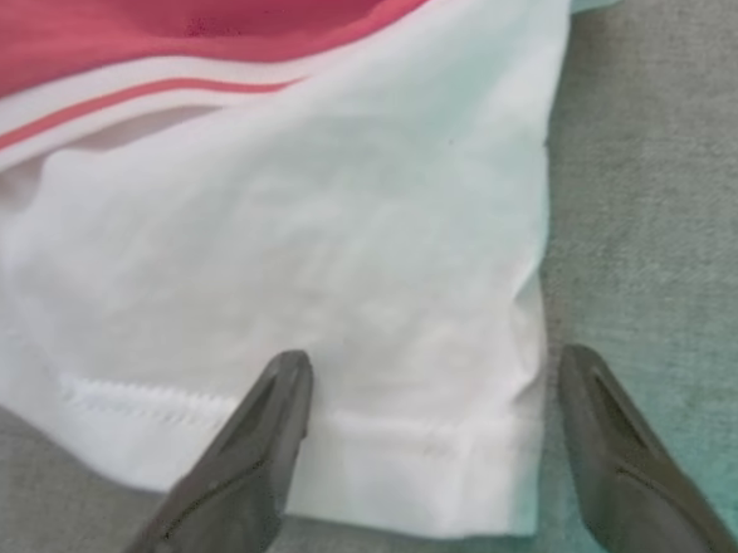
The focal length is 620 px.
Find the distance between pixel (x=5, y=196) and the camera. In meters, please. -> 0.133 m
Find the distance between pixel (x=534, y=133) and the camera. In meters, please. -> 0.104 m
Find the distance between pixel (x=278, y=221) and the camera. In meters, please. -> 0.109 m
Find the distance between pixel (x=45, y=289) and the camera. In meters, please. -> 0.118 m
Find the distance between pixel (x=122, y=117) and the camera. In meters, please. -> 0.132 m
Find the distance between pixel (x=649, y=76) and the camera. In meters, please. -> 0.134 m
